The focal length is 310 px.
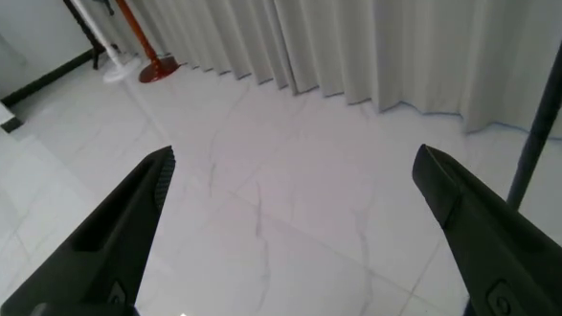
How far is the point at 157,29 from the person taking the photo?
8.278 feet

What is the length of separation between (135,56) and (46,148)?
54.10 inches

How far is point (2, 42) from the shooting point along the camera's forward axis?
2.747 meters

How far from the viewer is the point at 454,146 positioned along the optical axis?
1.292 meters

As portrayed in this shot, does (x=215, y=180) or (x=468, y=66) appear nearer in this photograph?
(x=468, y=66)

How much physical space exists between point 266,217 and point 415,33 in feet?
3.121

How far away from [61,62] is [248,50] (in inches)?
98.48

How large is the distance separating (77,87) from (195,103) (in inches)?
64.57

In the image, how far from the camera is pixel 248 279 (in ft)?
3.547

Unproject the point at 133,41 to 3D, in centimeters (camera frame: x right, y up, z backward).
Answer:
(-139.5, 110.1, -289.8)

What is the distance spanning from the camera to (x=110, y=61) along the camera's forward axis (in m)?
3.240

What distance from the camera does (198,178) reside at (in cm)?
153.3

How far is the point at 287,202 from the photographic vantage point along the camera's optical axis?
1285 mm

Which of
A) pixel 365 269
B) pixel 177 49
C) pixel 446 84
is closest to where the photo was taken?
pixel 365 269

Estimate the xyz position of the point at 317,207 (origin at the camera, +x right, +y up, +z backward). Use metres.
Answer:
(0.142, -0.196, -1.234)

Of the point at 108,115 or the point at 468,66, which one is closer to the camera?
the point at 468,66

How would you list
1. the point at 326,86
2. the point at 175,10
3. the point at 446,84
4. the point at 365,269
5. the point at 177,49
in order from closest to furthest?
the point at 365,269 → the point at 446,84 → the point at 326,86 → the point at 175,10 → the point at 177,49

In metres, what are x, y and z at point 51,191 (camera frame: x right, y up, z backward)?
(-1.333, -0.197, -1.736)

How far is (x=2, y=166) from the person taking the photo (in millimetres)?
2099

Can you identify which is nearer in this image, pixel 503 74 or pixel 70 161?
pixel 503 74

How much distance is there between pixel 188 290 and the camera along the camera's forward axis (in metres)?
1.096

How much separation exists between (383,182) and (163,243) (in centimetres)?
93.6

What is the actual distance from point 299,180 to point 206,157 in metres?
0.562
